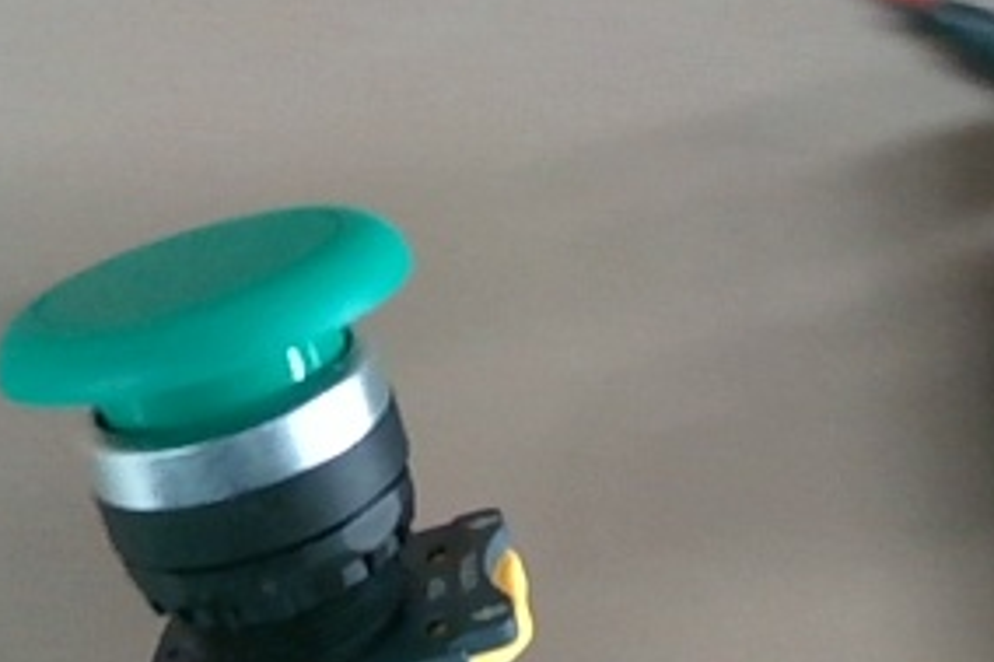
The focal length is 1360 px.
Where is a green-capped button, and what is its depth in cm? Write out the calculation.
Pixel: (197, 334)
Opposite edges: (3, 390), (404, 275)
Size in pixels = √((404 - 3)² + (390 - 275)²) = 417 px
Physical size ≈ 3.7 cm
Distance = focal length · physical size / size in pixels = 1360 · 3.7 / 417 = 12.1 cm
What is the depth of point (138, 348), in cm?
11.5
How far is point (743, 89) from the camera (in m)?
0.222
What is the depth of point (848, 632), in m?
0.244
